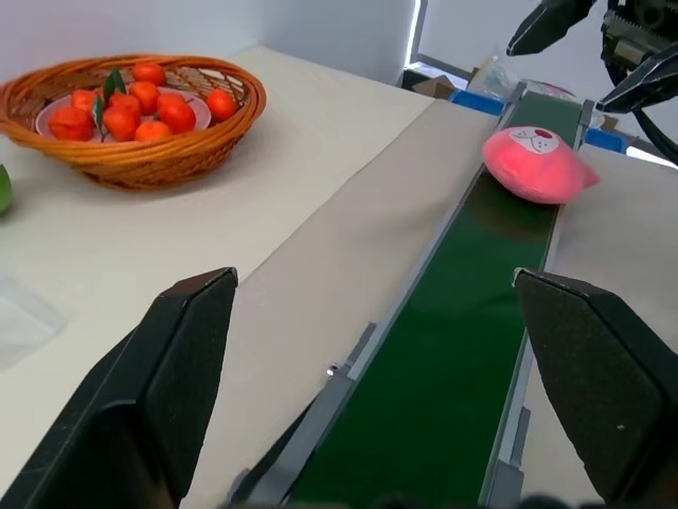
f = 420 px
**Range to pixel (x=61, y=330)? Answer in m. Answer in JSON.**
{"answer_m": 0.312}

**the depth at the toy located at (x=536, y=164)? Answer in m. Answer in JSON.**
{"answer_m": 0.357}

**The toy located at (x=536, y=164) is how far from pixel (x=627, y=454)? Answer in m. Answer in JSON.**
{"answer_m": 0.337}

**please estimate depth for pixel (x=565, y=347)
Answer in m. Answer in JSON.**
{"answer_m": 0.082}

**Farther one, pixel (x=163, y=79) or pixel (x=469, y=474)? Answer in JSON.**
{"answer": "pixel (x=163, y=79)"}

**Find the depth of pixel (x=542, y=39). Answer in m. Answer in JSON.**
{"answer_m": 0.265}

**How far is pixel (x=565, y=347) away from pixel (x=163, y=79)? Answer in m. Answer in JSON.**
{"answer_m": 0.580}

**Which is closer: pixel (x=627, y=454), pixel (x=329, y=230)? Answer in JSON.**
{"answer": "pixel (x=627, y=454)"}

